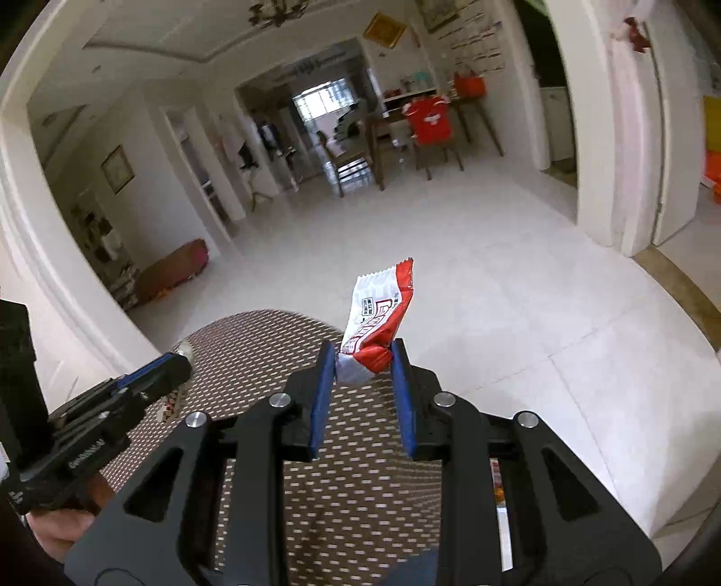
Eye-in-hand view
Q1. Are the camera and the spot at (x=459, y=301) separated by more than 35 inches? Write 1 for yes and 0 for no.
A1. 1

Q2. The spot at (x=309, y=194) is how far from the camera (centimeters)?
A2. 366.3 centimeters

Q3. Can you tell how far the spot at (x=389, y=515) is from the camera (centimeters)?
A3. 16.6 centimeters

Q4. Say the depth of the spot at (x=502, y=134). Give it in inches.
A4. 93.4 inches

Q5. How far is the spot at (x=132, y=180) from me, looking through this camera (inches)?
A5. 93.2 inches

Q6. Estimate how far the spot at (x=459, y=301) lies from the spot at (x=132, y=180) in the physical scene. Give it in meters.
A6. 3.681 meters

